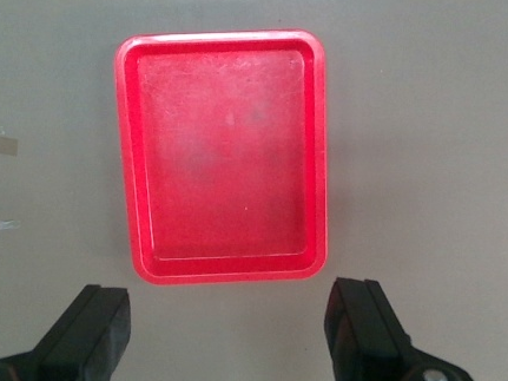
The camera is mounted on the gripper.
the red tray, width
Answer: 26.4 cm.
